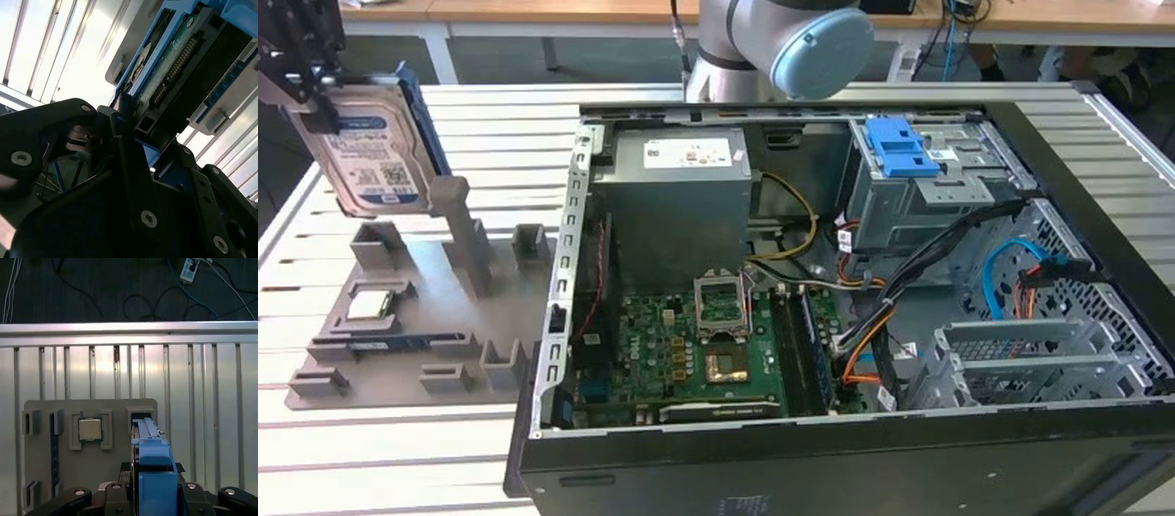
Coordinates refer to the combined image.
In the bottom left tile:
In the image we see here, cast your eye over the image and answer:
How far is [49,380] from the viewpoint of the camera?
0.343 m

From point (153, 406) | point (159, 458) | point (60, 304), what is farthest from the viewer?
point (60, 304)

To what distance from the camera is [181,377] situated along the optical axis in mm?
344

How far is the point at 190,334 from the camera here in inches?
13.64

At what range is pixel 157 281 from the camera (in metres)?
1.190

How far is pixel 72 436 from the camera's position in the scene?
12.72 inches

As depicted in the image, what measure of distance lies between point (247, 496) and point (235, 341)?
0.298 metres

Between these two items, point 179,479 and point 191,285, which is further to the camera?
point 191,285

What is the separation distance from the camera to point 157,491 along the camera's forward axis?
0.115 meters

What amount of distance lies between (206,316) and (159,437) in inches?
47.50

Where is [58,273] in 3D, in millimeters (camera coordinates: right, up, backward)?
(-388, 627, -1192)

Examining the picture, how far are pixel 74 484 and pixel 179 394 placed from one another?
0.710ft

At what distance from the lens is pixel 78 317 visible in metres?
1.184

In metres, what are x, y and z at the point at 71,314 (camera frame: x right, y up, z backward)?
(-0.317, 0.401, -1.184)

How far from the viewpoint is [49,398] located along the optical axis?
0.341 metres

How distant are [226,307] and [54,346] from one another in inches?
45.32
